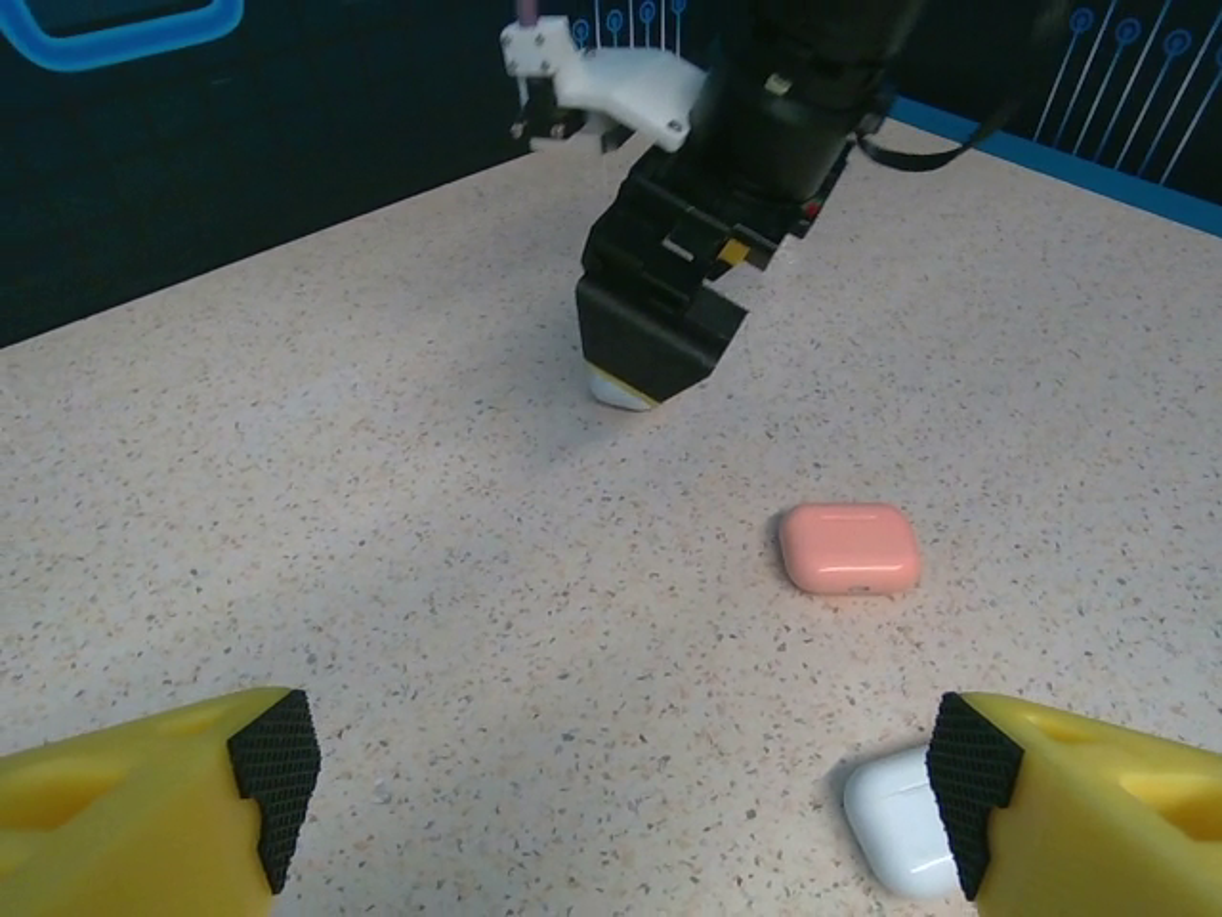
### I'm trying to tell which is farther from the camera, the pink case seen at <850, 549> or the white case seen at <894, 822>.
the pink case

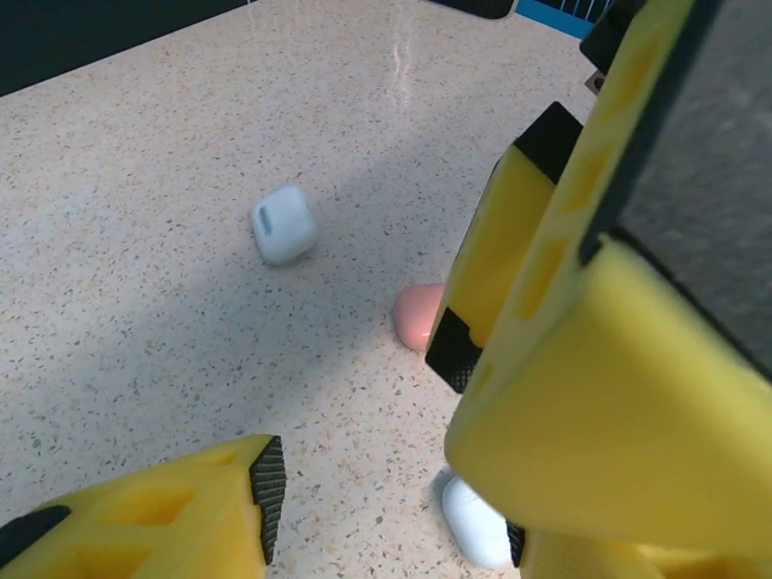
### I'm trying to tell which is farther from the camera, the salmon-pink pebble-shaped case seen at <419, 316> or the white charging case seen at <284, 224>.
the white charging case

